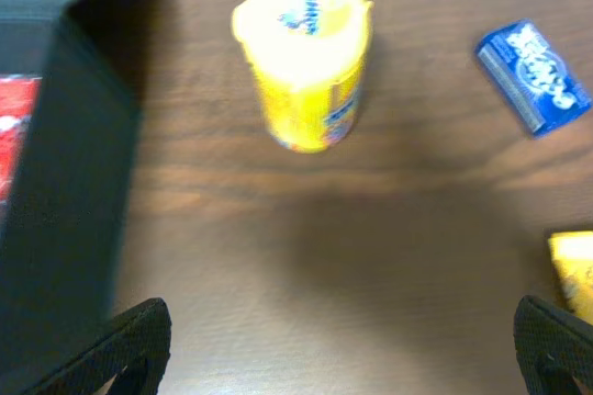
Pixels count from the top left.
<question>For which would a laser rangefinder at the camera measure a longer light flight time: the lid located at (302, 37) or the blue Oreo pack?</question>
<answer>the blue Oreo pack</answer>
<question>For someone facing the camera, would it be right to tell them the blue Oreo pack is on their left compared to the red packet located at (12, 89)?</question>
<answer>yes</answer>
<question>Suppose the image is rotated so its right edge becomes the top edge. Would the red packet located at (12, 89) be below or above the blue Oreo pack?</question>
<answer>below</answer>
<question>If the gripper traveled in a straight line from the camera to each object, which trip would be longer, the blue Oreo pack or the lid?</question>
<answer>the blue Oreo pack</answer>
